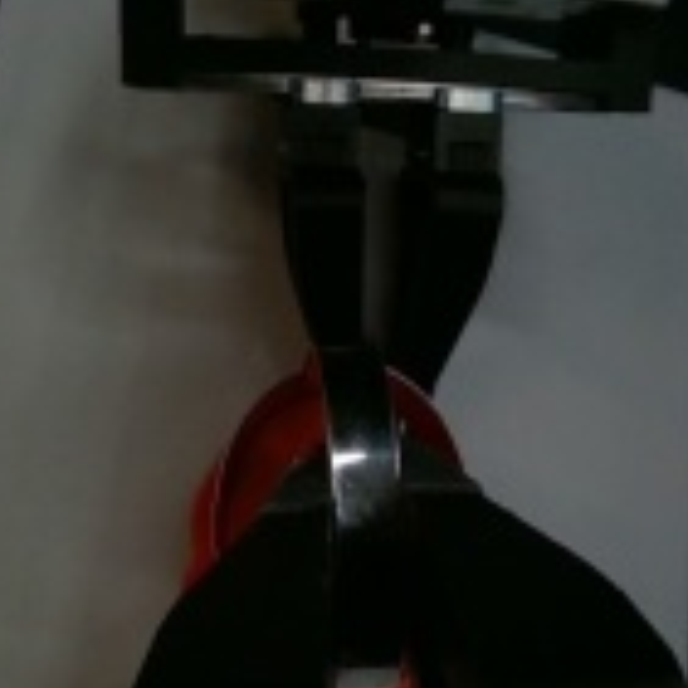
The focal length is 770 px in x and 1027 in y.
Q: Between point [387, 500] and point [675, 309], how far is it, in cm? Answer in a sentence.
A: The distance of point [675, 309] from point [387, 500] is about 22.0 cm.
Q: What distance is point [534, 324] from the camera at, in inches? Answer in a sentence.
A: From where the picture was taken, point [534, 324] is about 11.2 in away.
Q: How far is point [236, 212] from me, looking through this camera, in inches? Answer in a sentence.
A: In this image, the depth of point [236, 212] is roughly 10.9 in.
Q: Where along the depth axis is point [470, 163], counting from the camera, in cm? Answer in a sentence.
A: Relative to the camera, point [470, 163] sits at a depth of 21.8 cm.
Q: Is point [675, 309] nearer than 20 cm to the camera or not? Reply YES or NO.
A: NO.
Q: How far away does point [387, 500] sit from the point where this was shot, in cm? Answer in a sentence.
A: Seen from the camera, point [387, 500] lies at a depth of 11.2 cm.
